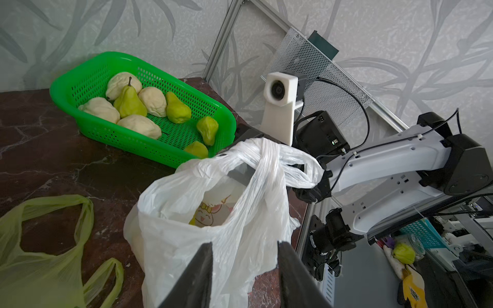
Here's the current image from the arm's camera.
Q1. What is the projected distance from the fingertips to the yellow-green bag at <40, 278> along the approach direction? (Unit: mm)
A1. 52

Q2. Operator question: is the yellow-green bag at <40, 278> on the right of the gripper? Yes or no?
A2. no

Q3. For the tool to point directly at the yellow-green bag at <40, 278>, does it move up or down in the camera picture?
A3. down

